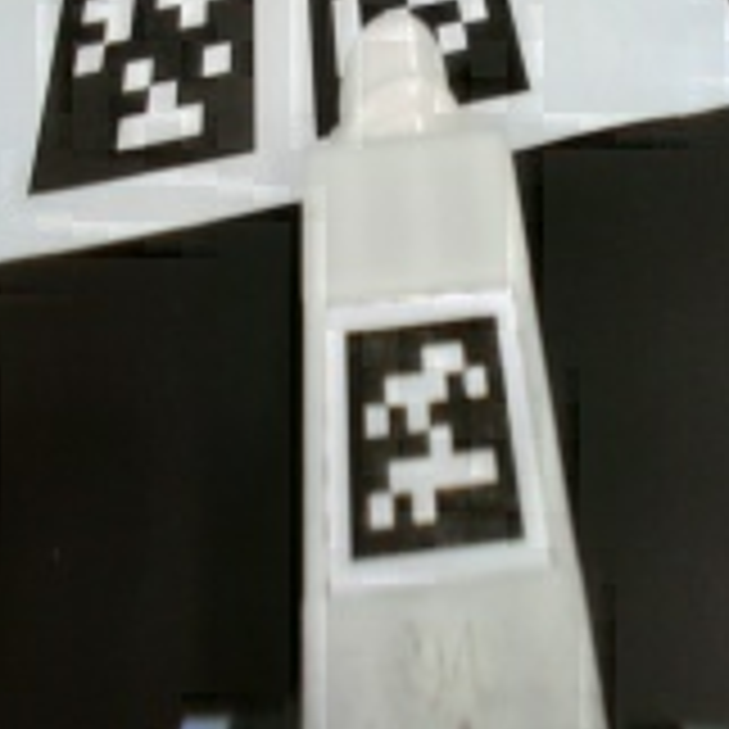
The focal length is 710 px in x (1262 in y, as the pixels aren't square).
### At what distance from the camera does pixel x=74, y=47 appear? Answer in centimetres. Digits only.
17.8

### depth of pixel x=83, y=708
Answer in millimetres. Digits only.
110

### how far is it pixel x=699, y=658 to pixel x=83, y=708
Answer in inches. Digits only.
3.6

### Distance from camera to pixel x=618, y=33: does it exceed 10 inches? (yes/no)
no

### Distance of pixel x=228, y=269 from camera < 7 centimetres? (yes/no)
no

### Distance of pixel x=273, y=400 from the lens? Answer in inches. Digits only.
5.1

